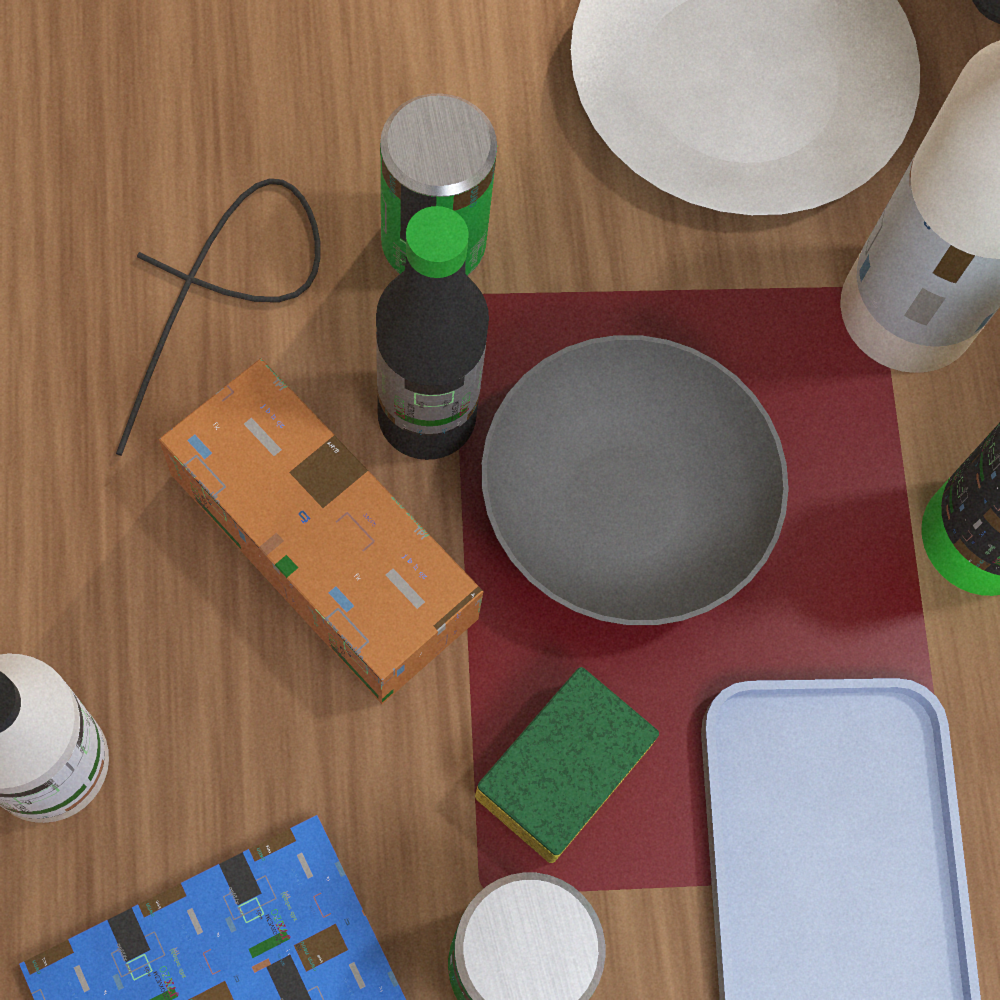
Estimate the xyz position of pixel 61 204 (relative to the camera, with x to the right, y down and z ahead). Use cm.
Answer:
(-27.4, -18.5, 107.7)

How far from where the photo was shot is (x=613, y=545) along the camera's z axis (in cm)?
102.2

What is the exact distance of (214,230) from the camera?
107.4 cm

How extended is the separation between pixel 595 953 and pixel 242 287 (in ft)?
1.530

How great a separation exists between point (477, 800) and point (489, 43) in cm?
49.8

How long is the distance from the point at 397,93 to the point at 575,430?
261 millimetres

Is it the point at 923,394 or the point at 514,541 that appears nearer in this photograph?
the point at 514,541

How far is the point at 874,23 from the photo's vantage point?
113.9cm

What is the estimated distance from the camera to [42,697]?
33.28 inches

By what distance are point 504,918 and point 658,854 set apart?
0.151 m

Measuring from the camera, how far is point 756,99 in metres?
1.129

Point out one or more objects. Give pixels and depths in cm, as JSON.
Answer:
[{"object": "box", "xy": [322, 529], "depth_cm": 95.5}, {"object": "can", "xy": [436, 170], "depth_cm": 96.3}]

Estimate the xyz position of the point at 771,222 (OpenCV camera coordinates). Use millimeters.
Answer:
(174, -178, 1104)

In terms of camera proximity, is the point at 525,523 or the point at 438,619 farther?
the point at 525,523

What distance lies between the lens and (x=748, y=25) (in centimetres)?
114.7

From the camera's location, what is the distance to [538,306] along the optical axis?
1.074 meters

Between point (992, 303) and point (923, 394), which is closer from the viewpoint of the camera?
point (992, 303)

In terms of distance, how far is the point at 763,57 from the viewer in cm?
113.9
